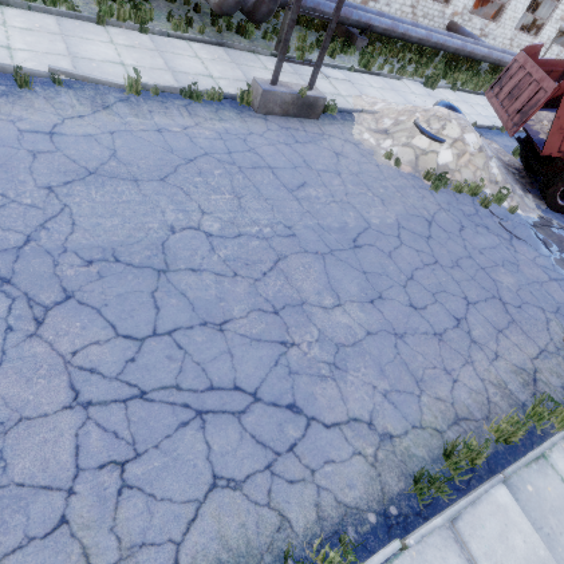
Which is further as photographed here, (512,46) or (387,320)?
(512,46)

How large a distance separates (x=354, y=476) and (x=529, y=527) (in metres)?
2.10

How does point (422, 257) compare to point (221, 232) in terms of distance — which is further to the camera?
point (422, 257)

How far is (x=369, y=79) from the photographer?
1421 centimetres

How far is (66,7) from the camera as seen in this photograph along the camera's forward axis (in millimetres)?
10197

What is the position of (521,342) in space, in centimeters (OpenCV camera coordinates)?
(405, 101, 696)

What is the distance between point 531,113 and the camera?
374 inches

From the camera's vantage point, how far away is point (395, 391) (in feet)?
18.0

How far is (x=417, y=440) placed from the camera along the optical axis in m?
5.08

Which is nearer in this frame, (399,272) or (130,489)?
(130,489)

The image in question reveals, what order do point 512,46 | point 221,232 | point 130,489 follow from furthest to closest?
1. point 512,46
2. point 221,232
3. point 130,489

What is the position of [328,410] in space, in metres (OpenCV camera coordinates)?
(0.56, 1.48, 5.01)

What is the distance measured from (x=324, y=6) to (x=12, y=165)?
1254 centimetres

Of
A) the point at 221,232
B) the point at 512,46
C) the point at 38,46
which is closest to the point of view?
the point at 221,232

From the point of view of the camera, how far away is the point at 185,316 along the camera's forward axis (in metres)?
5.32

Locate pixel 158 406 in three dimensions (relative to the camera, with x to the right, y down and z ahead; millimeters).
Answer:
(-1219, 1246, 4482)

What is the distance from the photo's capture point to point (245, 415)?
4.68 metres

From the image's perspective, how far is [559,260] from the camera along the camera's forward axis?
9.43 metres

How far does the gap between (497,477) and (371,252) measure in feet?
12.7

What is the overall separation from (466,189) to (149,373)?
352 inches

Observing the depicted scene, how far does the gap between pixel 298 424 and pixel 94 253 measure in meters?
3.26

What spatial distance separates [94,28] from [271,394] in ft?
32.0

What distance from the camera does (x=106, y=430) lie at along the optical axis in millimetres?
4191
